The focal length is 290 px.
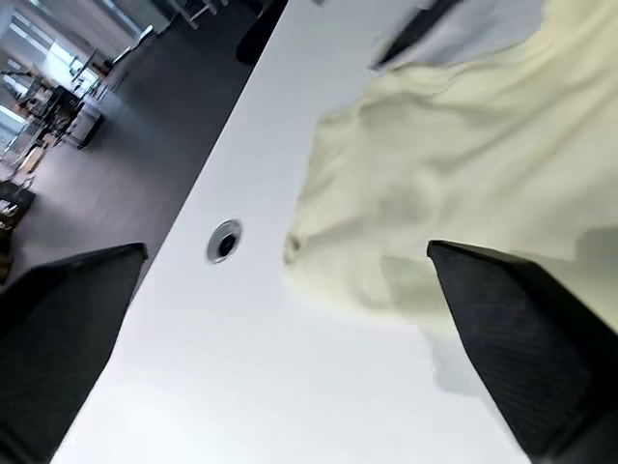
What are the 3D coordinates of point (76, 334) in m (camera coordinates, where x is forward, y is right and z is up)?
(0.067, -0.054, -0.020)

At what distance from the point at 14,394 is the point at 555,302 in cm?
9.8

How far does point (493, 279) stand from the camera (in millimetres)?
69

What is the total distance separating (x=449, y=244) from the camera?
0.308 ft

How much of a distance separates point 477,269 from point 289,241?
9.27 inches

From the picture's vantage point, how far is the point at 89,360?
0.238 feet

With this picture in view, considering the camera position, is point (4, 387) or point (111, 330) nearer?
point (4, 387)

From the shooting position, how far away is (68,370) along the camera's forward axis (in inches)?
2.51

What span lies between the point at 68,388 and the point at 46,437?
0.034 ft

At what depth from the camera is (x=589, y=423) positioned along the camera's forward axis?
0.044 meters

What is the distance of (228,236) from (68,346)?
32.1 cm

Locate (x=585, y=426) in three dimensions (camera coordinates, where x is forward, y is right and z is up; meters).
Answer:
(0.044, 0.042, -0.028)

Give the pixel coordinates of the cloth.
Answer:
[463, 156]

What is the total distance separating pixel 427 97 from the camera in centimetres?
27.2

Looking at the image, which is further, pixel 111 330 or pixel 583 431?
pixel 111 330

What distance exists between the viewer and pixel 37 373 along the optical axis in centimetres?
5.4

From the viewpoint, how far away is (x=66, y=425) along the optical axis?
62mm
